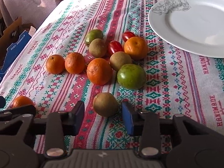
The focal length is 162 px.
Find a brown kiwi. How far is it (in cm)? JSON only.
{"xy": [105, 104], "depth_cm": 15.8}
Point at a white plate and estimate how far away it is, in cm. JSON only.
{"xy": [204, 25], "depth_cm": 22.3}
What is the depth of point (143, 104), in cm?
16.4
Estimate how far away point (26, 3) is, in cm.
57.1
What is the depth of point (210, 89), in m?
0.15
